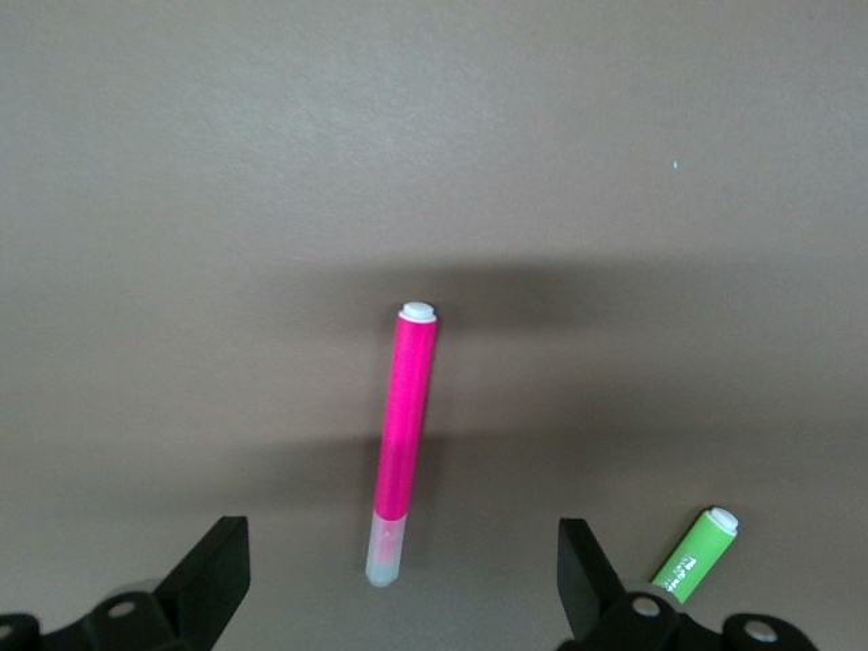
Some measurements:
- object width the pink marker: 1.5 centimeters
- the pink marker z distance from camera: 20.9 centimeters
